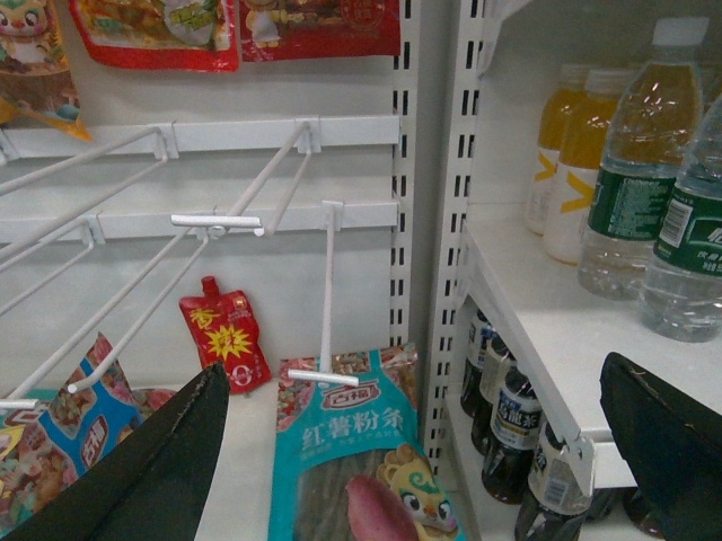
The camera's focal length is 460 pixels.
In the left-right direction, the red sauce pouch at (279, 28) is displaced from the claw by 92 millimeters to the left.
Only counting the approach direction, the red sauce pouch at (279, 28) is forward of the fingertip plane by 400 millimeters.
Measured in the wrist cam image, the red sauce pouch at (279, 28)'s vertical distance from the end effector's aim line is 60 millimeters up.
